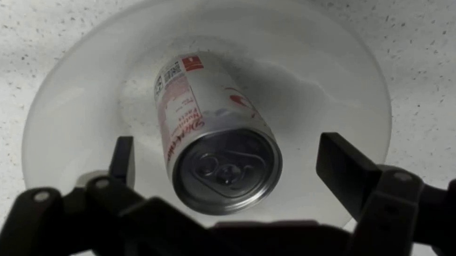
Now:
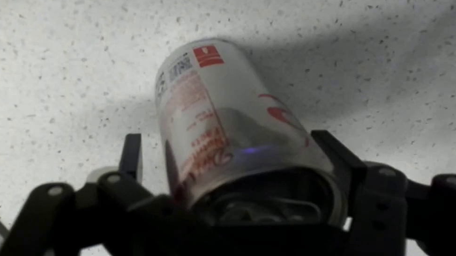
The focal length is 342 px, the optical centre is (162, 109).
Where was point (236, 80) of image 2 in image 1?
moved
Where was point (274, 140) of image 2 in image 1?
moved
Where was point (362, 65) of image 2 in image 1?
[10, 74]
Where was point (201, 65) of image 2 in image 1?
moved
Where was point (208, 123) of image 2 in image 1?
moved
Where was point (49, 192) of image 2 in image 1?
on the gripper
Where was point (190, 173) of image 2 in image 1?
moved
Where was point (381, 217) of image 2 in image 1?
on the gripper
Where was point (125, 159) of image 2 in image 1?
on the gripper
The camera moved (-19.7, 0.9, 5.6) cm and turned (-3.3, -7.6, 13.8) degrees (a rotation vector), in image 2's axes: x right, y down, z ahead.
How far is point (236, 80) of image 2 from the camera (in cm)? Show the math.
In image 1: it moved, so can't triangulate
Depth: about 15.2 cm
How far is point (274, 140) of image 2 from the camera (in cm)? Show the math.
In image 1: it moved, so can't triangulate
Depth: about 12.0 cm
